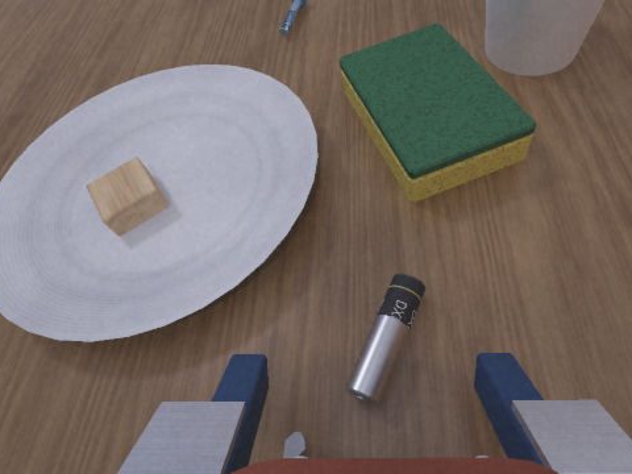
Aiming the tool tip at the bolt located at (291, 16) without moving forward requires five centimetres left and fifteen centimetres up.
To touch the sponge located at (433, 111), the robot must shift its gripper three centimetres right, eight centimetres up and nine centimetres forward.
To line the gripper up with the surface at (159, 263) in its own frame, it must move one centimetre up.
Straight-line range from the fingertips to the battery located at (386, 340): two centimetres.
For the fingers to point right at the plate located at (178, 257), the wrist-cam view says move up.
